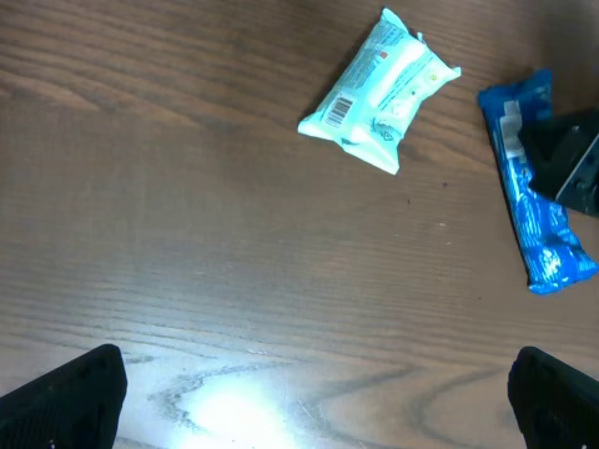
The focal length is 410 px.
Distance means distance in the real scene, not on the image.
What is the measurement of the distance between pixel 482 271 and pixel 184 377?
27.1cm

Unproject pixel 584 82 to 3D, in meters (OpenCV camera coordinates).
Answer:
(0.280, -0.139, 0.383)

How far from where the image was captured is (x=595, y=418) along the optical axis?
65 millimetres

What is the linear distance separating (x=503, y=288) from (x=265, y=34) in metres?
0.31

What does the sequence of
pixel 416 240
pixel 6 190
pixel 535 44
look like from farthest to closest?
1. pixel 535 44
2. pixel 416 240
3. pixel 6 190

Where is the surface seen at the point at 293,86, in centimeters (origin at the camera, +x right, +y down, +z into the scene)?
(-0.4, -11.3, 33.4)

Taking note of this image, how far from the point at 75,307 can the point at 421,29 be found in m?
0.36

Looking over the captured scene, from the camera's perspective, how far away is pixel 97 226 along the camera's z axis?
0.31 m

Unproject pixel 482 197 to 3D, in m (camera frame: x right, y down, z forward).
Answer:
(0.167, -0.024, 0.363)

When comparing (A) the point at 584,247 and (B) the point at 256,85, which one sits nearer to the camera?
(B) the point at 256,85

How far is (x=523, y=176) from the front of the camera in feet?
1.13

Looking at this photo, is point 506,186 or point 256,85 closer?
point 256,85

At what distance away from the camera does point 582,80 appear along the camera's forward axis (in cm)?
38.3

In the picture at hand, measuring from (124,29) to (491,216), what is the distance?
344mm

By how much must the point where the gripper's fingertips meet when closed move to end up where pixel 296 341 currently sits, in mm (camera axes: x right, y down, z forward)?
(-5, 62, 237)

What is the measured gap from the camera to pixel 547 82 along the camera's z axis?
342 mm

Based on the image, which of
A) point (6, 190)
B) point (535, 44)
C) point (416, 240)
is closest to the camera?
point (6, 190)

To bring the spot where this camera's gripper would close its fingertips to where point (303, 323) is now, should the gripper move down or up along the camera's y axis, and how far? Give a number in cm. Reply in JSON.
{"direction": "down", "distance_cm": 4.8}

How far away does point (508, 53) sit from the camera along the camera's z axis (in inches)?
14.54

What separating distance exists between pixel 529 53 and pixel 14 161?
0.45 m

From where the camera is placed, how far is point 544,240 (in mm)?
348

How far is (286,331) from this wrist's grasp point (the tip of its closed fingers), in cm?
24.2

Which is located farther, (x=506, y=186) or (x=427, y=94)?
(x=506, y=186)

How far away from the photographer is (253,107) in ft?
1.08

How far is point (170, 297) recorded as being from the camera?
0.32 meters

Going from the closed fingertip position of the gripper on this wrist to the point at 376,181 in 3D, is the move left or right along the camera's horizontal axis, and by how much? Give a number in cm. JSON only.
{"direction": "right", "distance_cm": 6.3}

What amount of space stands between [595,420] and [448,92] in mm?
340
